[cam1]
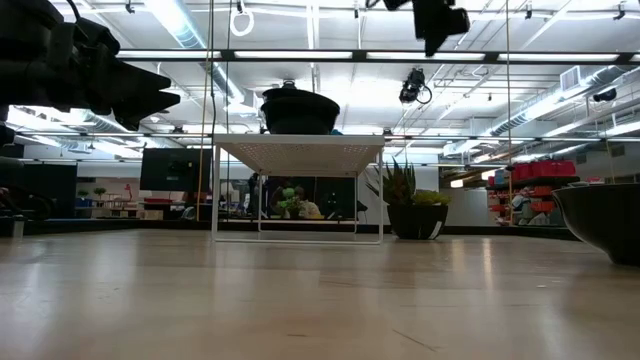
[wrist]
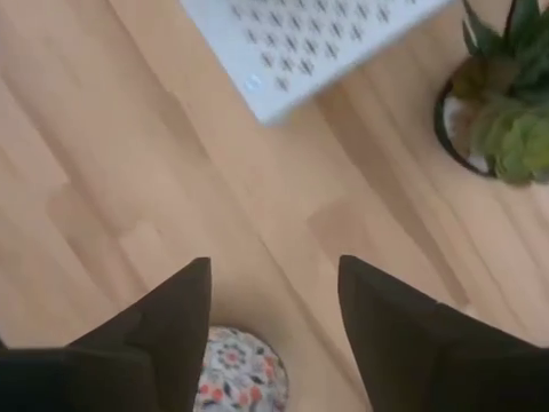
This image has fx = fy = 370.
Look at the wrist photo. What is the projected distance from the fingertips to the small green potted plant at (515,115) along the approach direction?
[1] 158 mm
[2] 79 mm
[1]

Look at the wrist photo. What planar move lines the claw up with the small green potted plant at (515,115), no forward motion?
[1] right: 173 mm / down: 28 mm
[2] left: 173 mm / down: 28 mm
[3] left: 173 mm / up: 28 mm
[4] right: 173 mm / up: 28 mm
[4]

